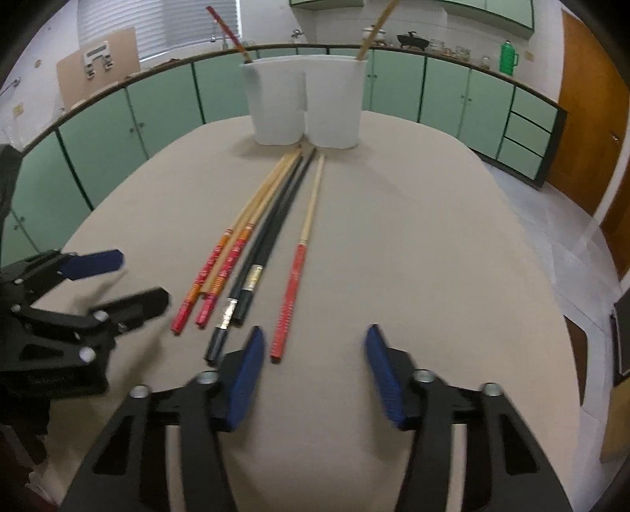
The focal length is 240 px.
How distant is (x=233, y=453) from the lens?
0.085 meters

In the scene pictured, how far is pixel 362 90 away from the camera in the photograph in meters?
0.220

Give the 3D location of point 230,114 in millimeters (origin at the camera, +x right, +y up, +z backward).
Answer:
(-579, 1060, -1348)

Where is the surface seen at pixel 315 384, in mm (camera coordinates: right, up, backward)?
(1, -57, -109)

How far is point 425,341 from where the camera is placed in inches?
4.72

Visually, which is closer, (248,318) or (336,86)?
(248,318)

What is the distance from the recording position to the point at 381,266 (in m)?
0.155

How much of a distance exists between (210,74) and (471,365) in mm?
1743

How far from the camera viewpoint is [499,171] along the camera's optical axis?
54.79 inches

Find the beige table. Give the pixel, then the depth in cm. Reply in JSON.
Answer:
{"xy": [414, 244], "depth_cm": 16.8}

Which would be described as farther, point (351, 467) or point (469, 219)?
point (469, 219)

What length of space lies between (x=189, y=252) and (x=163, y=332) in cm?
6.9

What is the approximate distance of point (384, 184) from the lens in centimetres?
22.1

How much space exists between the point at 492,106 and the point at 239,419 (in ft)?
7.031

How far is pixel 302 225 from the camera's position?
0.185 meters

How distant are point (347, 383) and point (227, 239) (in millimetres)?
132

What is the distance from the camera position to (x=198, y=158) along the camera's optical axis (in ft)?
0.973

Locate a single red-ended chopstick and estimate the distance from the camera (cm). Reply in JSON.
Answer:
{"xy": [299, 271], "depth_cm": 15.2}
